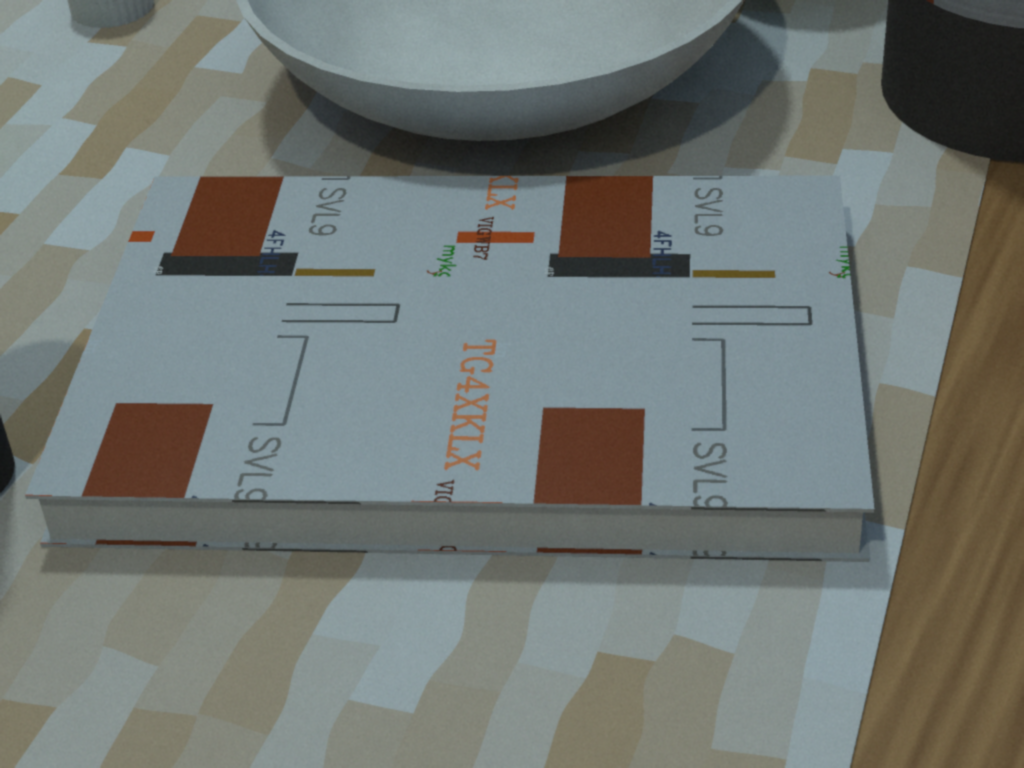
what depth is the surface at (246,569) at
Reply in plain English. 15.2 inches, roughly.
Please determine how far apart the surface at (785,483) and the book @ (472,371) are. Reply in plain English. Best guess: 3.0 inches.
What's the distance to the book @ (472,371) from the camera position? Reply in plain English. Estimated at 16.1 inches.
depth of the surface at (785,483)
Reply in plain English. About 14.8 inches from the camera.
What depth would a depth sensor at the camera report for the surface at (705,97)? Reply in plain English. Maybe 20.5 inches.
